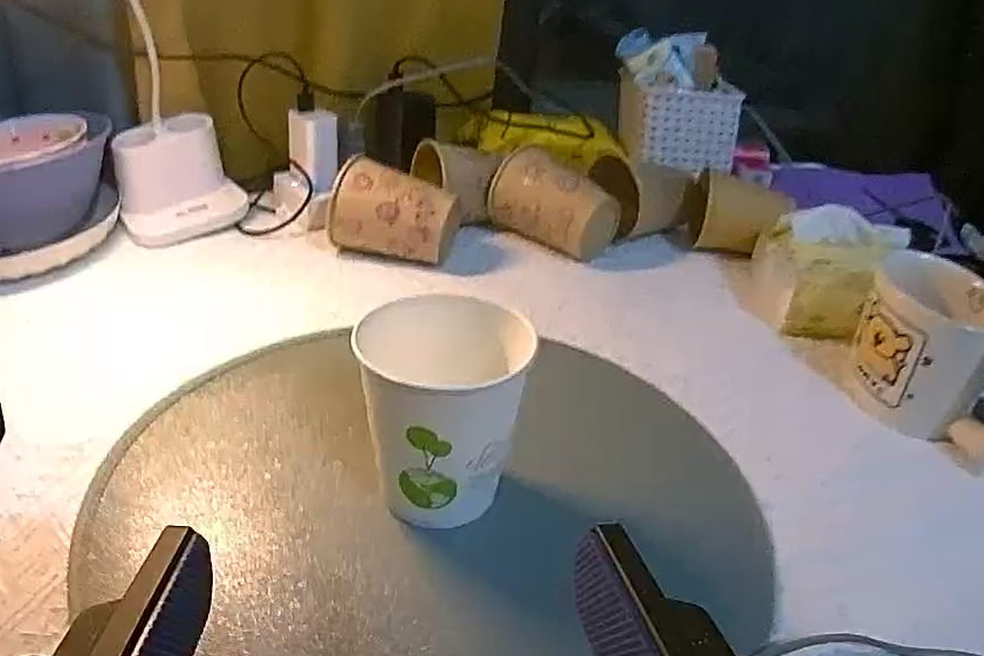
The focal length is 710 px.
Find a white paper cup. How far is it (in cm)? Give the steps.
Location: (443, 361)
Edges: (434, 295), (481, 514)
Span in pixels = √((481 − 434)² + (514 − 295)²) = 224 px
Actual span ≈ 9.6 cm
Depth = focal length × actual span / span in pixels = 710 × 9.6 / 224 = 30.4 cm
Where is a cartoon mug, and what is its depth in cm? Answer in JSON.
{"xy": [929, 341], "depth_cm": 31.5}
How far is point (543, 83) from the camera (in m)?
0.729
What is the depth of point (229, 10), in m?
0.534
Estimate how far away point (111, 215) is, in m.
0.518
